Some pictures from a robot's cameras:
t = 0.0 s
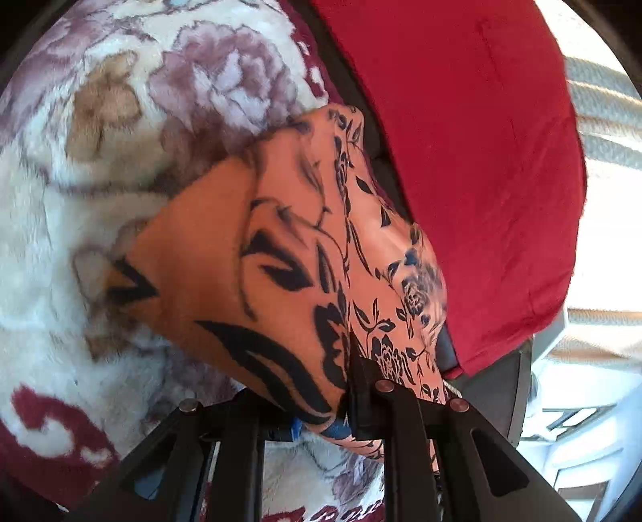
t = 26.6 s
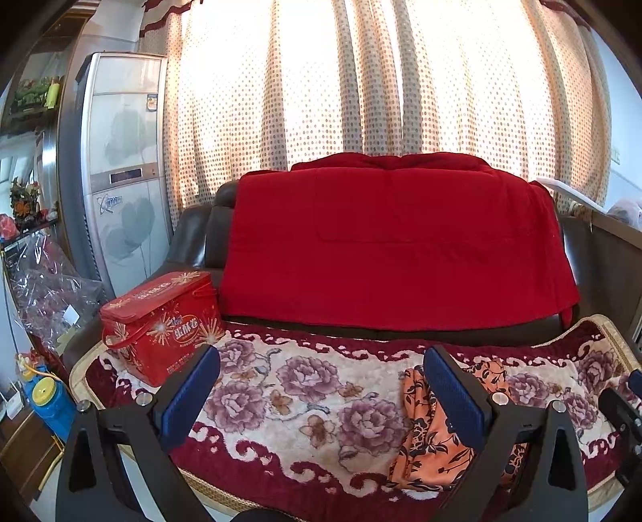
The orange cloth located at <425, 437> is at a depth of 28.7 cm.
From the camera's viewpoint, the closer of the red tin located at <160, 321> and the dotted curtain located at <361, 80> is the red tin.
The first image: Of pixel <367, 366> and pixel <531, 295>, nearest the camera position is pixel <367, 366>.
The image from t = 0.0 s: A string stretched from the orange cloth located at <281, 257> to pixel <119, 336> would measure 9.0 cm.
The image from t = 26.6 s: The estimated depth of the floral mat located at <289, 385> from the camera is 48.7 cm.
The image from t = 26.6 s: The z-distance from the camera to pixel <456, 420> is 7.4 cm.
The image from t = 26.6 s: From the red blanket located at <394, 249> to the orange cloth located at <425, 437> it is 52.2 cm.
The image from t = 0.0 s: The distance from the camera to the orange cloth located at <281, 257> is 7.4 cm.
